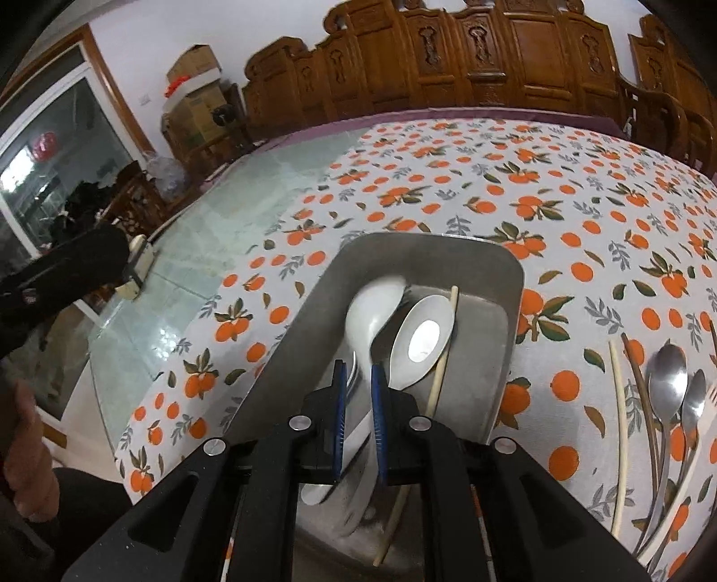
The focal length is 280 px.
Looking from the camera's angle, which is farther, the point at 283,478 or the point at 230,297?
the point at 230,297

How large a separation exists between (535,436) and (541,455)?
0.043 ft

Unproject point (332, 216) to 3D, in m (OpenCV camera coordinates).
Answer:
(-0.031, -0.108, 0.334)

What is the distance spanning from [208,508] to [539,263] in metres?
0.247

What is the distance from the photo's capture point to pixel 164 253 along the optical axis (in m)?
0.526

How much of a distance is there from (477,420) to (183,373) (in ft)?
0.908

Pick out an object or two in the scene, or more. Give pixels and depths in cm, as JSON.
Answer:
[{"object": "white soup spoon", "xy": [374, 309], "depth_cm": 17.5}, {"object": "pale chopstick", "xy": [439, 374], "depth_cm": 16.1}, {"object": "metal tray", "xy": [291, 358], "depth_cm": 16.3}]

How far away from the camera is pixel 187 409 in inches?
8.38

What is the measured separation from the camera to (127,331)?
0.377 m

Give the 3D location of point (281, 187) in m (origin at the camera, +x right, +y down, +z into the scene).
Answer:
(-0.146, -0.221, 0.485)

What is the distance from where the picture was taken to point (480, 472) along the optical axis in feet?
0.202

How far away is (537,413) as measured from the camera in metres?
0.127

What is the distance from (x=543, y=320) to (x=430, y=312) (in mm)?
85

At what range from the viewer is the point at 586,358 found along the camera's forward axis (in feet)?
0.431

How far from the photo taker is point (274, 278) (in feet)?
0.949

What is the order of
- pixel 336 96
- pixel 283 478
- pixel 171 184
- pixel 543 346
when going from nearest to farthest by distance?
pixel 283 478 → pixel 543 346 → pixel 336 96 → pixel 171 184

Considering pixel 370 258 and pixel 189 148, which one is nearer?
pixel 370 258

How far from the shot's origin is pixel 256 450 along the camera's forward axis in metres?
0.064
